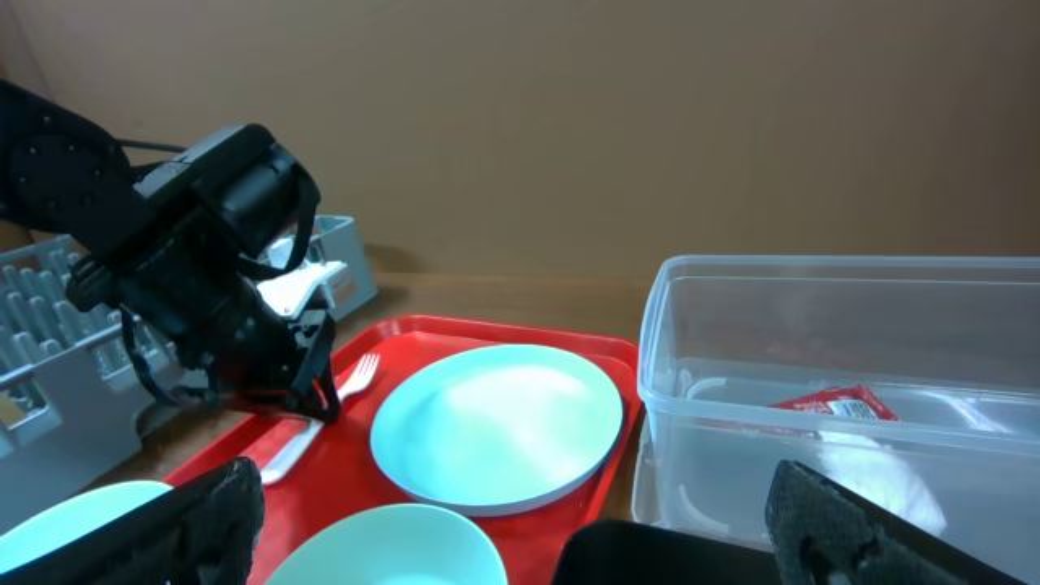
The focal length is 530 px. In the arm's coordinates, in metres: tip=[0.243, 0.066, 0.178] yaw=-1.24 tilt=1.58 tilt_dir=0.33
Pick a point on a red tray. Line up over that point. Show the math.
Red tray: pixel (333, 486)
Going straight down, the gripper lands: below the image
Offset right in the image ≈ -0.149 m
Offset up in the image ≈ 0.203 m
Image right, in the arm's axes = (cos(yaw), sin(yaw)) = (cos(-1.24), sin(-1.24)) = (0.325, -0.946)
Image up, in the arm's axes = (-sin(yaw), cos(yaw)) = (0.946, 0.325)
Move = offset right × image right + offset up × image up = -0.149 × (0.325, -0.946) + 0.203 × (0.946, 0.325) = (0.144, 0.207) m
New position = tip + move = (0.243, 0.066) + (0.144, 0.207) = (0.387, 0.273) m
Distance to move = √(0.144² + 0.207²) = 0.252 m
Lined up already (within 0.02 m)? 0.252 ≥ 0.02, so no
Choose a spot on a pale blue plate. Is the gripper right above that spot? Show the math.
Pale blue plate: pixel (496, 428)
Going straight down, the gripper lands: below the image
Offset right in the image ≈ -0.037 m
Offset up in the image ≈ 0.247 m
Image right, in the arm's axes = (cos(yaw), sin(yaw)) = (cos(-1.24), sin(-1.24)) = (0.325, -0.946)
Image up, in the arm's axes = (-sin(yaw), cos(yaw)) = (0.946, 0.325)
Move = offset right × image right + offset up × image up = -0.037 × (0.325, -0.946) + 0.247 × (0.946, 0.325) = (0.222, 0.115) m
New position = tip + move = (0.243, 0.066) + (0.222, 0.115) = (0.465, 0.181) m
Distance to move = √(0.222² + 0.115²) = 0.250 m
Lined up (within 0.02 m)? 0.250 ≥ 0.02, so no
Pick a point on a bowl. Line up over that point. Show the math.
Bowl: pixel (407, 543)
Going straight down, the gripper lands: below the image
Offset right in the image ≈ -0.075 m
Offset up in the image ≈ 0.125 m
Image right, in the arm's axes = (cos(yaw), sin(yaw)) = (cos(-1.24), sin(-1.24)) = (0.325, -0.946)
Image up, in the arm's axes = (-sin(yaw), cos(yaw)) = (0.946, 0.325)
Move = offset right × image right + offset up × image up = -0.075 × (0.325, -0.946) + 0.125 × (0.946, 0.325) = (0.094, 0.112) m
New position = tip + move = (0.243, 0.066) + (0.094, 0.112) = (0.337, 0.178) m
Distance to move = √(0.094² + 0.112²) = 0.146 m
Lined up already (within 0.02 m)? 0.146 ≥ 0.02, so no
